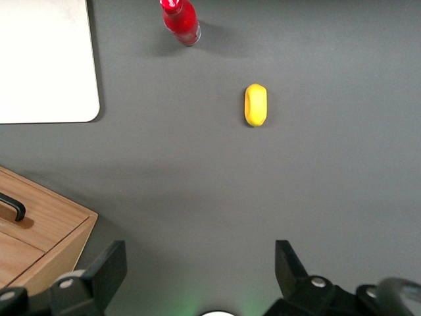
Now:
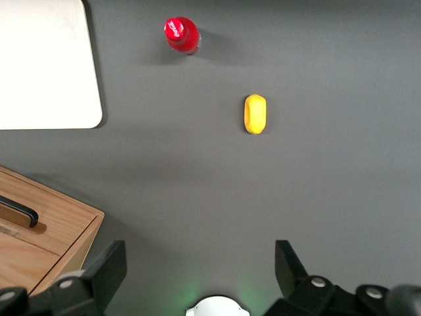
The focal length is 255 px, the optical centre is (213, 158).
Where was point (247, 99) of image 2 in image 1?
[247, 89]
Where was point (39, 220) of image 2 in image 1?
[27, 215]
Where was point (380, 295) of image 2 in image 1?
on the gripper
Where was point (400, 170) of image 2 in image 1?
[412, 166]
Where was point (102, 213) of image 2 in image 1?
[96, 214]
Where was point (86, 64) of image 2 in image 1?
[86, 57]
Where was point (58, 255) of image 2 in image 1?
[42, 251]
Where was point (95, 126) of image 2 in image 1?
[92, 120]
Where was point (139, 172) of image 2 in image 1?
[135, 169]
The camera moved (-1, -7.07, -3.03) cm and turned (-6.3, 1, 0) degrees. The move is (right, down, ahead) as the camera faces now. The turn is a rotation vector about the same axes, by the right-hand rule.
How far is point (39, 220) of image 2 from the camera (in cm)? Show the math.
Match in image 1: (27, 215)
Lens distortion: small
Without the rotation = (27, 215) rotated by (6.3, -1, 0) degrees = (24, 187)
Disparity in y = 187 - 220 = -33 px
Pixels from centre = 187 - 158 = 29 px
Depth = (focal length × move down - pixels from centre × move ahead) / disparity = (255 × (-7.07) - 29 × (-3.03)) / (-33) = (-1802.85 - (-87.87)) / (-33) = -1714.98 / (-33) = 52.0 cm
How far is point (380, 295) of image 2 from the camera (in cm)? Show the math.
Match in image 1: it moves with the camera, so can't triangulate
Depth by eye ≈ 8.6 cm
